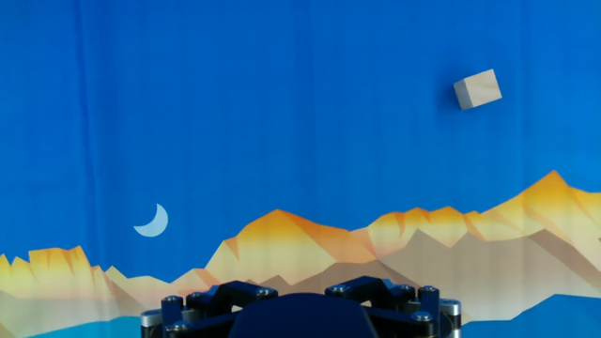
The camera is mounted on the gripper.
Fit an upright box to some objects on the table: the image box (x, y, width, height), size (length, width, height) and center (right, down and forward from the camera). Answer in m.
1. wooden cube: [454, 69, 47, 41]; [0.034, 0.030, 0.029]; [0.179, -0.079, 0.435] m

